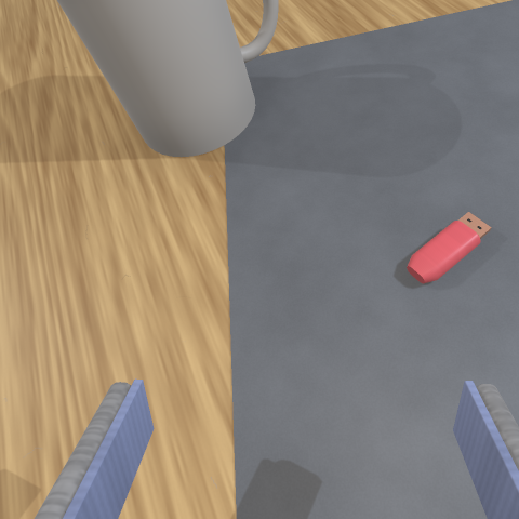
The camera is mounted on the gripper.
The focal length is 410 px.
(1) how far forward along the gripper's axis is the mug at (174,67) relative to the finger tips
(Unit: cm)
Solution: about 16.0 cm
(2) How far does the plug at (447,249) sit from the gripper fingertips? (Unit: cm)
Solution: about 11.7 cm
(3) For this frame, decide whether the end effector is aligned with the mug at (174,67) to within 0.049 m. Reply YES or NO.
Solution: NO
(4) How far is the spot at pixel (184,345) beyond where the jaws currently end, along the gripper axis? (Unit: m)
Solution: about 0.077 m
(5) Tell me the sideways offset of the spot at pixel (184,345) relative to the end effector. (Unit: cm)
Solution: left by 5.9 cm
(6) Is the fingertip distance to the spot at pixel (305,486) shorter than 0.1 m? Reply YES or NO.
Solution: YES
